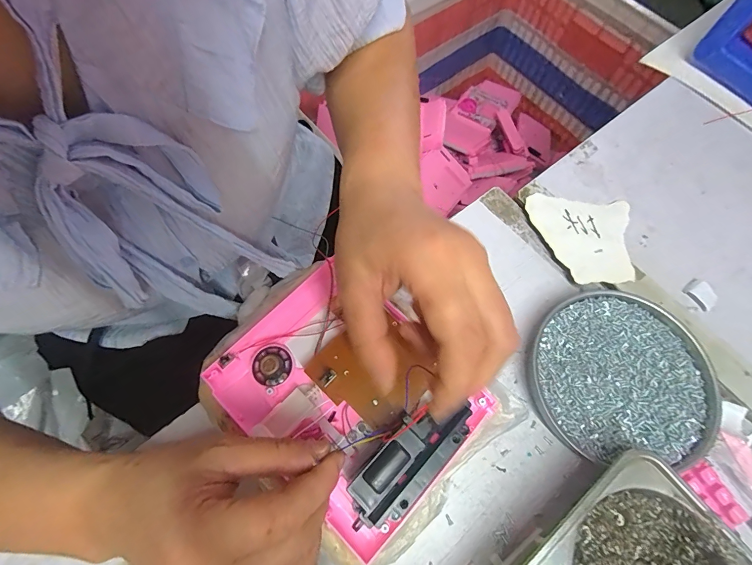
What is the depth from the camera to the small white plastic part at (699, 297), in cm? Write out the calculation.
Edge pixels: (690, 280), (709, 311)
Actual span across the view ≈ 3.2 cm
Span in pixels = √((709 - 690)² + (311 - 280)²) = 36 px
Focal length ≈ 370 px
Distance = focal length × actual span / span in pixels = 370 × 3.2 / 36 = 32.9 cm
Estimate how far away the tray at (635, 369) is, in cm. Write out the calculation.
Edge pixels: (526, 382), (717, 382)
Actual span across the view ≈ 15.1 cm
Span in pixels = 717 - 526 = 191 px
Distance = focal length × actual span / span in pixels = 370 × 15.1 / 191 = 29.3 cm
